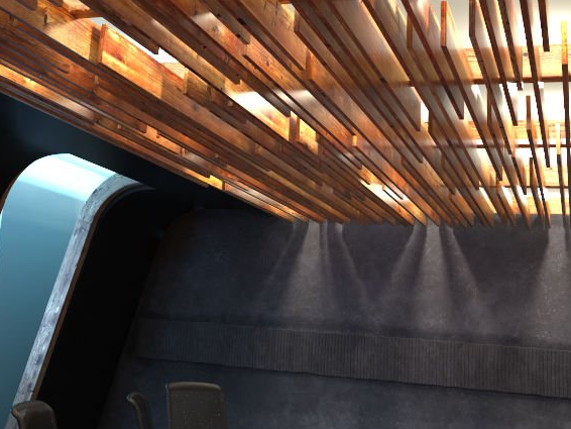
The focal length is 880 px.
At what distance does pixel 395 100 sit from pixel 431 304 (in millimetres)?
5300

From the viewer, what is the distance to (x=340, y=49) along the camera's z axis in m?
4.04

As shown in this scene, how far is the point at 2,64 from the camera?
14.5 ft

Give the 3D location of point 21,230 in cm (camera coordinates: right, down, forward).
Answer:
(-301, 19, 998)

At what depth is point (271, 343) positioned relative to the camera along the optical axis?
1011 cm

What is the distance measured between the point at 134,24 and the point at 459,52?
156cm

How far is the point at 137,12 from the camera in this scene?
3726mm

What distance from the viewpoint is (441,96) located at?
4.70 meters

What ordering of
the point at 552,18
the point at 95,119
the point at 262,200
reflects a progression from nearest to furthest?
the point at 552,18 < the point at 95,119 < the point at 262,200

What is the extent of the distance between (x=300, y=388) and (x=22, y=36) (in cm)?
663

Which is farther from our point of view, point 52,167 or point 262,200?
point 52,167

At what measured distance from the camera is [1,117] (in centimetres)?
619

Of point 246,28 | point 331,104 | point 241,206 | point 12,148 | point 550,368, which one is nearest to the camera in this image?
point 246,28

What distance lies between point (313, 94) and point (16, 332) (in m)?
6.49

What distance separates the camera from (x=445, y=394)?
31.2 ft

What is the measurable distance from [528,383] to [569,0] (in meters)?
5.28

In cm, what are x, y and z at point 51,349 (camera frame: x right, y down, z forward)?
(-241, 139, 917)

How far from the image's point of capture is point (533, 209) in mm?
9521

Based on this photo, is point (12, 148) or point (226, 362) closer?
point (12, 148)

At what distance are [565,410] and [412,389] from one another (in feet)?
4.84

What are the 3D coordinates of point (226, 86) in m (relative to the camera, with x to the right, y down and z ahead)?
(-0.32, -0.69, 4.76)

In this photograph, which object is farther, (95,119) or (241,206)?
(241,206)

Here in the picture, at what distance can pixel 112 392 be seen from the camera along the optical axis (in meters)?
10.6
